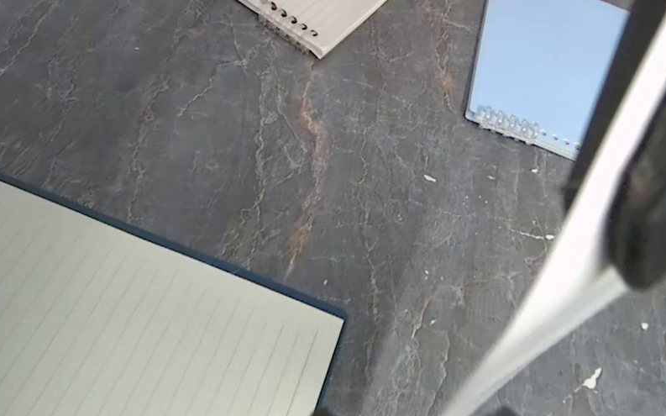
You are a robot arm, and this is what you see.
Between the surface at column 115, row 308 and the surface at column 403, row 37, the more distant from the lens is the surface at column 403, row 37.
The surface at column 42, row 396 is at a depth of 29.8cm.
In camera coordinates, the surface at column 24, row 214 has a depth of 33.1cm.
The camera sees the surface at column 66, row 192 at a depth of 34.2cm.
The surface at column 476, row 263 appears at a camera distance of 35.7cm.
